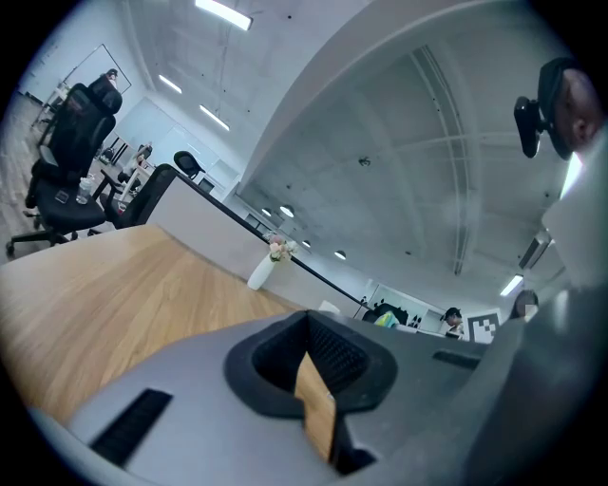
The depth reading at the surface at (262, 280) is 0.70 meters.
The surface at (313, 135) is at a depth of 2.69 meters.
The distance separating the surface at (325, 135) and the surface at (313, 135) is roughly 0.29 meters.
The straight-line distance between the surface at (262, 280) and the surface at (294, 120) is 1.61 meters.
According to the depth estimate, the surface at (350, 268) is 6.39 meters from the camera.
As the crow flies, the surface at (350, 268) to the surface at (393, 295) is 2.26 meters.
